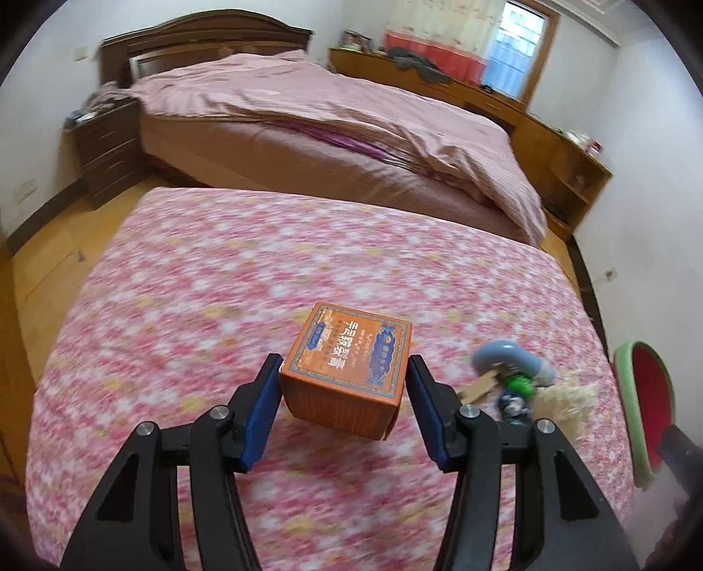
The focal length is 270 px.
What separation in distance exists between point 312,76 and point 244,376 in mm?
2024

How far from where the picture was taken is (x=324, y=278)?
0.208m

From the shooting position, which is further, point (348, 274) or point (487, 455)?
point (348, 274)

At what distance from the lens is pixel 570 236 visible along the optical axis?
1734mm

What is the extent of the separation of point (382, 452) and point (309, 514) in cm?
5.4

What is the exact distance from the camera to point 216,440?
61mm

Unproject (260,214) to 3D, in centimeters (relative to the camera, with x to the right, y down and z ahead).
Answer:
(-8.4, -7.4, 24.5)

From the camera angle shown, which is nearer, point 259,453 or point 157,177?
point 259,453

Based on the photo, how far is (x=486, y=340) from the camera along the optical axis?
7.80 inches

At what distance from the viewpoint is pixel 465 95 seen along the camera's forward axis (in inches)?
81.62

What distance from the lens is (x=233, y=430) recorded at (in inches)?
2.71

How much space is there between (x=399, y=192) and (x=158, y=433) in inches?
27.63

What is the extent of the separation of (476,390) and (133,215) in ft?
1.160

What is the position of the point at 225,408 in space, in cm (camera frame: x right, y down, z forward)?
(-3.9, 3.8, 7.4)

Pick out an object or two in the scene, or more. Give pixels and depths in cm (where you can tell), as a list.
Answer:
- flowered mattress (183, 308): 16.4 cm
- bin (632, 395)

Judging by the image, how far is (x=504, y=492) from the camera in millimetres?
118

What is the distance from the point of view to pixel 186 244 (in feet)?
0.663

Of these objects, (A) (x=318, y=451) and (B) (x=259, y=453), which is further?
(A) (x=318, y=451)
